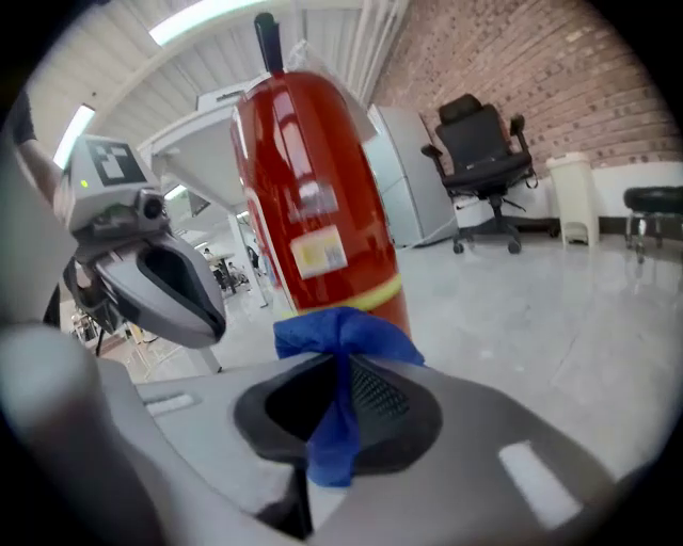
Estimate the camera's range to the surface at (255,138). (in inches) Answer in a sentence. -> Relative to the camera, the surface at (255,138) sits at a depth of 4.0 in.
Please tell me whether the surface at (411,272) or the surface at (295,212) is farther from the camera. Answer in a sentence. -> Checking the surface at (411,272) against the surface at (295,212), the farther from the camera turns out to be the surface at (411,272).
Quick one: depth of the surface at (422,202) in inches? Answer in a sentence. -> The surface at (422,202) appears at a camera distance of 54.0 in.
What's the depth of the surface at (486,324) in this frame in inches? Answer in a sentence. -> The distance from the camera to the surface at (486,324) comes out to 10.9 in.
